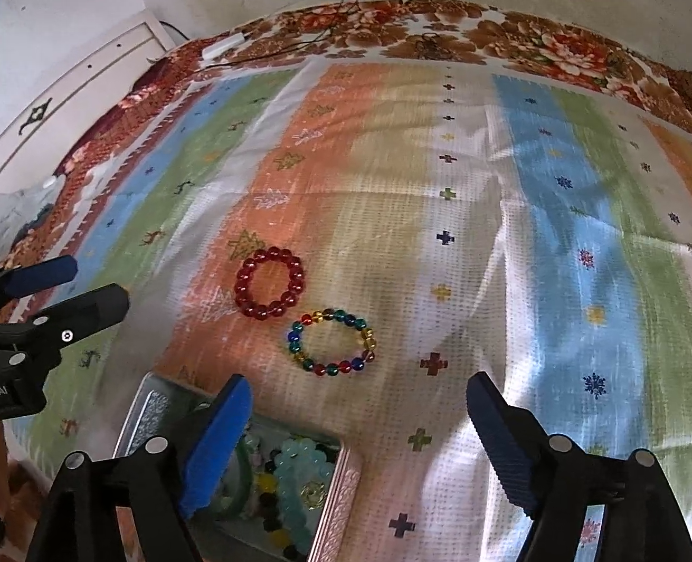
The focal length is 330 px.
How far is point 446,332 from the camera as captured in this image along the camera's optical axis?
0.769ft

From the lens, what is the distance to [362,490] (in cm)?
17.4

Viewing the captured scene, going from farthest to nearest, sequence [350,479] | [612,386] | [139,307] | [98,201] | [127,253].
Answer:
[98,201]
[127,253]
[139,307]
[612,386]
[350,479]

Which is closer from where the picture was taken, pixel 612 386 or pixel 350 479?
pixel 350 479

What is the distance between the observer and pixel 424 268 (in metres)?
0.263

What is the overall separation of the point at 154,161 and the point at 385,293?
0.475 meters

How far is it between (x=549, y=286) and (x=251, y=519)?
11.52 inches

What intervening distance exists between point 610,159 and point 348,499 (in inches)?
19.97

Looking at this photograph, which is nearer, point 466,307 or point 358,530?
point 358,530

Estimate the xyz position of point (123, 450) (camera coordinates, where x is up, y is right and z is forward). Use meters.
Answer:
(-0.105, -0.145, 0.150)

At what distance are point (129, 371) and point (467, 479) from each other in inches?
11.72

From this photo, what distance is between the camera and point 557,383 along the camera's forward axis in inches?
7.70

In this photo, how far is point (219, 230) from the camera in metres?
0.334

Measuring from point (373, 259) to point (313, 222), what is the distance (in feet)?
0.262

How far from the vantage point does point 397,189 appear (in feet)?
1.057

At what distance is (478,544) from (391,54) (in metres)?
0.788

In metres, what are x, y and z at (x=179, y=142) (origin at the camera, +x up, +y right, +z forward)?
(0.248, -0.297, 0.485)

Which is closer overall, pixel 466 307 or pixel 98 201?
pixel 466 307

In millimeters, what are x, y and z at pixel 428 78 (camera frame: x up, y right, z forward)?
(360, 140, 479)

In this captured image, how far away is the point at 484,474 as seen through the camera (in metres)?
0.167

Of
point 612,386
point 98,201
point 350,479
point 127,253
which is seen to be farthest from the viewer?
point 98,201

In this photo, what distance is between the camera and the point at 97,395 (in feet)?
0.777

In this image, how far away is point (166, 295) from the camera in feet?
0.963
